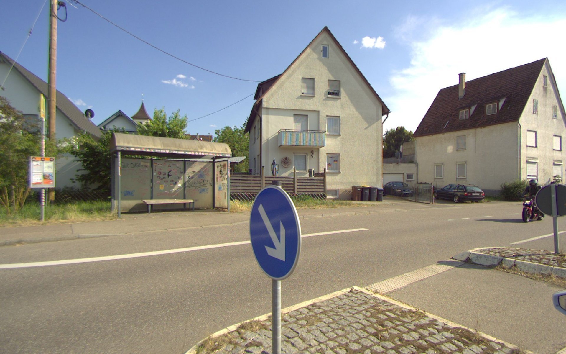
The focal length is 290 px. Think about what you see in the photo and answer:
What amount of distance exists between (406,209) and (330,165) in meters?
8.20

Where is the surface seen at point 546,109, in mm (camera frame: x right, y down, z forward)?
(25265, -6495, 28056)

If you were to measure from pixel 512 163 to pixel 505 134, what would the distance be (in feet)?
8.16

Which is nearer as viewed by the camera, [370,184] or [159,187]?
[159,187]

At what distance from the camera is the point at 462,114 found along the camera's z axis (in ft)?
97.7

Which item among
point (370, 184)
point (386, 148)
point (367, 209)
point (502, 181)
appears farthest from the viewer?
point (386, 148)

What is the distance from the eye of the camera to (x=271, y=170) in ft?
58.0

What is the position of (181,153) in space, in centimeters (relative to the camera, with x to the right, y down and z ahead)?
(-422, -102, 1181)

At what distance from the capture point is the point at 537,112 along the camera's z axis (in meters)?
27.2

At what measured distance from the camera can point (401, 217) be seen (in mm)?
11325

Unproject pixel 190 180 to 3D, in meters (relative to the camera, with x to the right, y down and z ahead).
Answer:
(-3.92, 0.05, 12.06)

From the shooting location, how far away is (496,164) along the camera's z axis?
2601 centimetres

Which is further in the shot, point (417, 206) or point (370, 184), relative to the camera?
point (370, 184)

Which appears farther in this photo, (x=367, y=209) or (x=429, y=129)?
(x=429, y=129)

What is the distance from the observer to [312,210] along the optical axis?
12.3 m

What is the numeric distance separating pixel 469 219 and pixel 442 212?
2.40 meters

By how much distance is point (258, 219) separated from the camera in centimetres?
985

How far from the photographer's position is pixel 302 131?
1986 cm

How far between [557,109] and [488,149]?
32.1ft

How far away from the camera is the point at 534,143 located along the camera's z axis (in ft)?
88.0

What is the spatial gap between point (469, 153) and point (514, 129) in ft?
13.4

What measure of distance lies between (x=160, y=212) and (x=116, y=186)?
1.79 metres

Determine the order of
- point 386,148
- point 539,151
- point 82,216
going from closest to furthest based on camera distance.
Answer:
point 82,216 → point 539,151 → point 386,148
